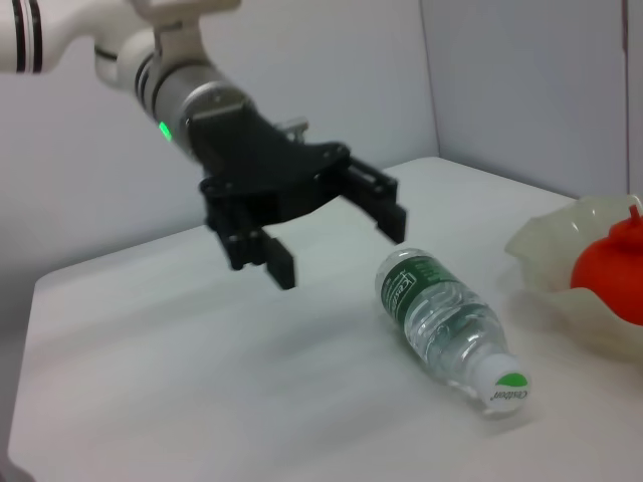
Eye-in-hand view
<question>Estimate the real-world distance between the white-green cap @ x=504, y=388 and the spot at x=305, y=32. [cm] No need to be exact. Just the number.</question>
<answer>63</answer>
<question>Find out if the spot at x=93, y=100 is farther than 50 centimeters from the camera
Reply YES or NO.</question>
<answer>YES</answer>
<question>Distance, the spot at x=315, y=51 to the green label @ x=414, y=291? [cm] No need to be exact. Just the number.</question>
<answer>52</answer>
